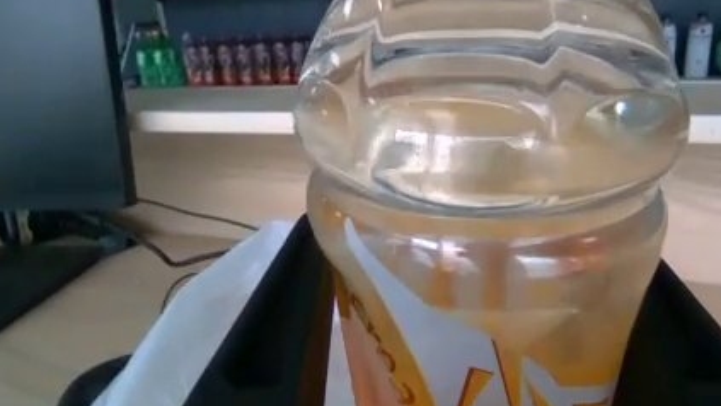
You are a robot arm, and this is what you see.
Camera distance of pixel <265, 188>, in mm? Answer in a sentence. Its depth is about 635 mm.
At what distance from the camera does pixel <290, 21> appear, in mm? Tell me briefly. Roughly 2032 mm from the viewpoint.
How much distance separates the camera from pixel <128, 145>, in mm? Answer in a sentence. I'd say 519 mm.
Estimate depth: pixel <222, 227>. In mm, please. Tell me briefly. Around 677 mm.
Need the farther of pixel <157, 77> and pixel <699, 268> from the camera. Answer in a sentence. My answer is pixel <157, 77>.
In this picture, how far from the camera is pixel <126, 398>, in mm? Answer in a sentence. It's about 291 mm away.
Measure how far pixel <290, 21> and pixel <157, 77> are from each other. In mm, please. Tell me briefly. Looks like 483 mm.
